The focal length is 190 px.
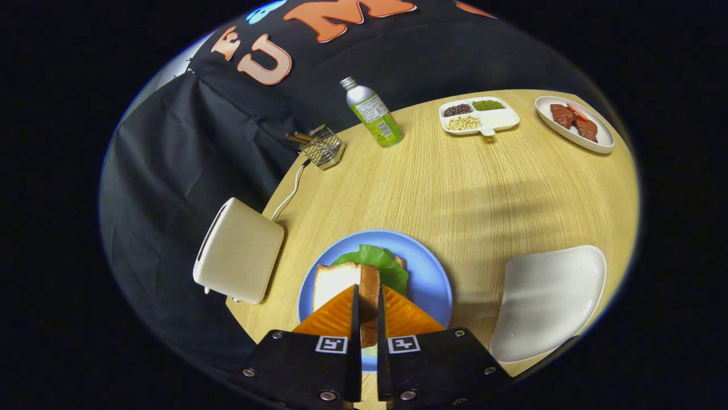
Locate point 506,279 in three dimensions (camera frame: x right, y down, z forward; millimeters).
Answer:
(135, 75, 134)

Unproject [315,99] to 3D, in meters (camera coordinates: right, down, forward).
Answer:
(-0.231, -0.563, 0.650)

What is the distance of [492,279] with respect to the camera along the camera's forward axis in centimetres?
14.8

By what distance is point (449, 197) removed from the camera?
237mm

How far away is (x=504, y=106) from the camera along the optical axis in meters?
0.240

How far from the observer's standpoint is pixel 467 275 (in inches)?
6.55

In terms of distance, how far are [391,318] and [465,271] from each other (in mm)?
119

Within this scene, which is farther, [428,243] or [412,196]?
[412,196]

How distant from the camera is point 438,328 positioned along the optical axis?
0.077 m

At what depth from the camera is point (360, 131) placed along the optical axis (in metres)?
0.542

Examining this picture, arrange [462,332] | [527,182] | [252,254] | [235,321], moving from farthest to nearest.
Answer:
[235,321] > [252,254] > [527,182] > [462,332]

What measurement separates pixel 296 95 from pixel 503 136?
0.834 meters

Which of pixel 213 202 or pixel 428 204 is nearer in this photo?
pixel 428 204

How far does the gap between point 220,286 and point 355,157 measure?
1.493ft

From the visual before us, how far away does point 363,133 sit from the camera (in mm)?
518

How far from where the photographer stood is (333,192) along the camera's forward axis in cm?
40.7

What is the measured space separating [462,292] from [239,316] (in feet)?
1.718
